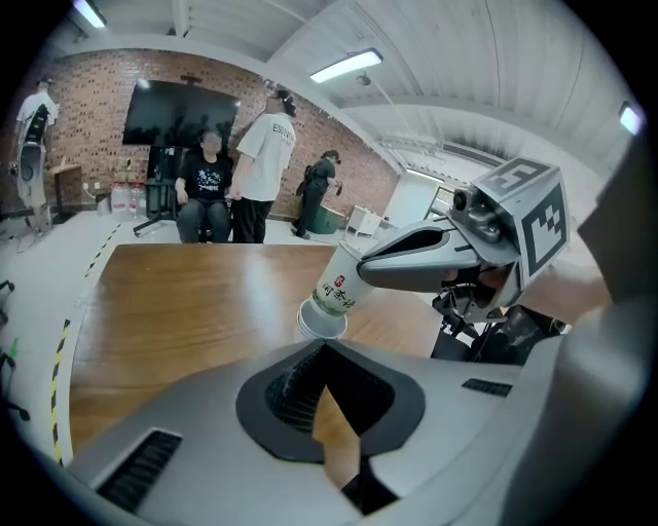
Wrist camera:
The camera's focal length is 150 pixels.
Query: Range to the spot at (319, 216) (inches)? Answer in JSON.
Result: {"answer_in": 126.5}
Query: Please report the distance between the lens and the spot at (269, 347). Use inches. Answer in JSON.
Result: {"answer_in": 9.3}
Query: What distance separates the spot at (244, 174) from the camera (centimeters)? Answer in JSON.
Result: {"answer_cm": 93.5}
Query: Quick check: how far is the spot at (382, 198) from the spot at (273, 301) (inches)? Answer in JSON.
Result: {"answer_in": 221.7}
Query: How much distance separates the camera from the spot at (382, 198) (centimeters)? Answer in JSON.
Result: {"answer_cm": 505.9}
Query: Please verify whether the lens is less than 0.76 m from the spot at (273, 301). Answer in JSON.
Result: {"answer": true}
